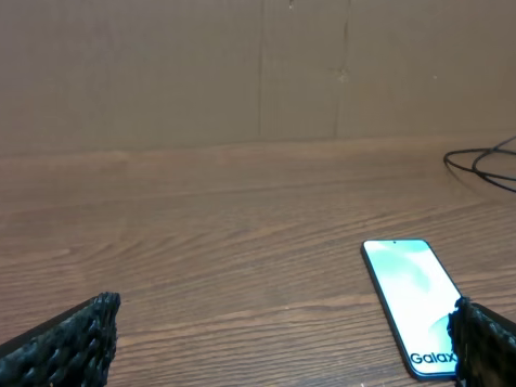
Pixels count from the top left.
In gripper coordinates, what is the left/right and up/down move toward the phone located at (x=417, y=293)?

right: 0.118 m / down: 0.153 m

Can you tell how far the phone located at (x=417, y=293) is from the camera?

approximately 0.323 m

